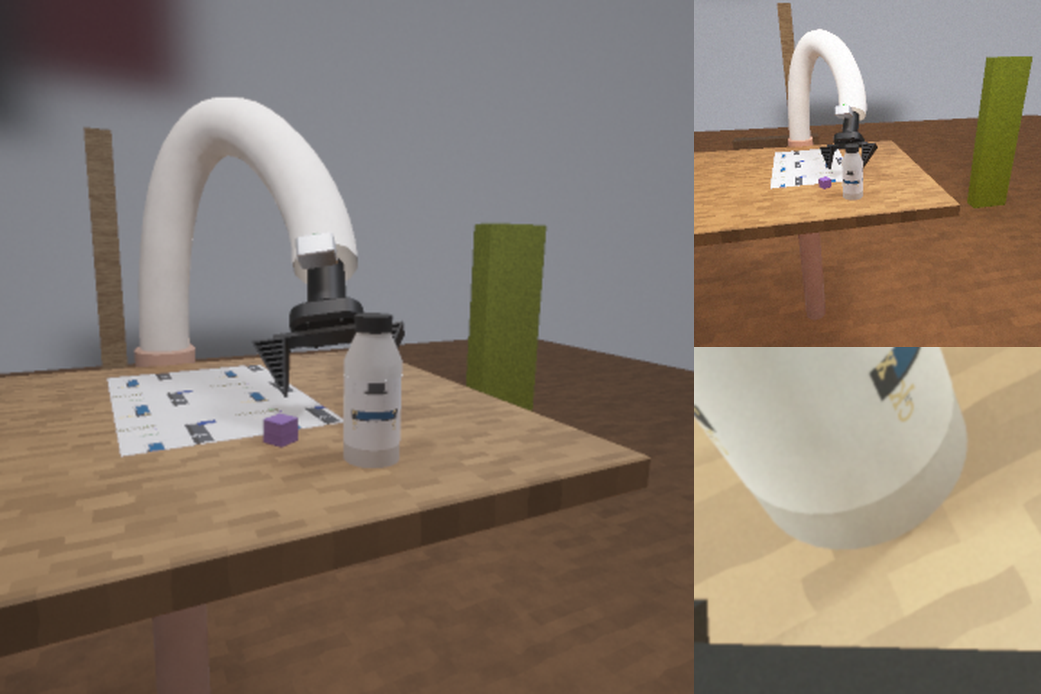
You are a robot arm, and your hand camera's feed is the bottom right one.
### From the camera, how far is the spot at (766, 513)?
19.9 cm

### Estimate the camera's range to the spot at (975, 391).
19.9 cm

### The spot at (766, 513) from the spot at (886, 542), distance?
2.9 cm

### quick check: the spot at (980, 455) or the spot at (883, 455) closer to cam?
the spot at (883, 455)

